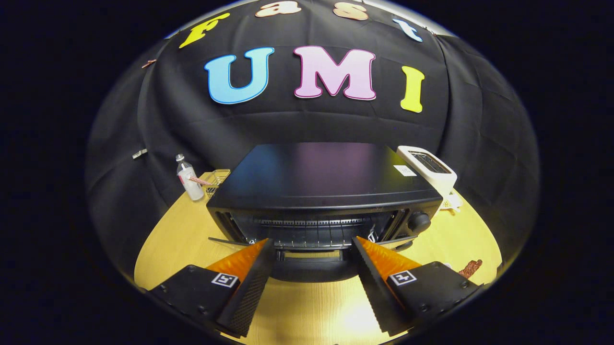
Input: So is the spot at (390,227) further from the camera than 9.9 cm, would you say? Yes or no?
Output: Yes
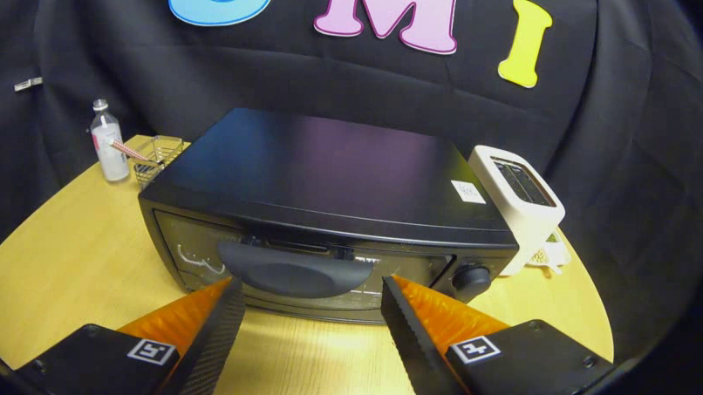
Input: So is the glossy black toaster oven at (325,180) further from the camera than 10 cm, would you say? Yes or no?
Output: Yes
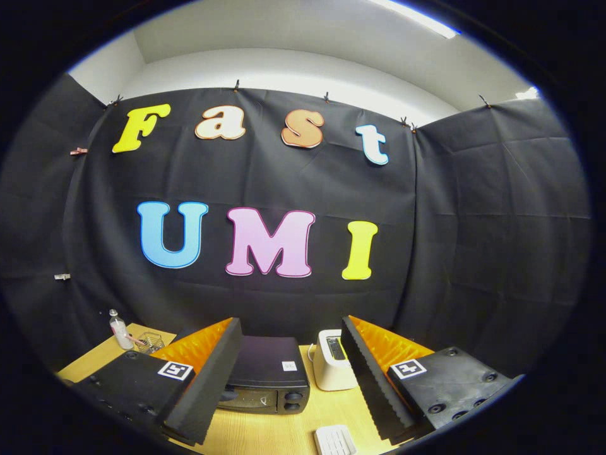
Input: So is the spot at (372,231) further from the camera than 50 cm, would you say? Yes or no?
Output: Yes
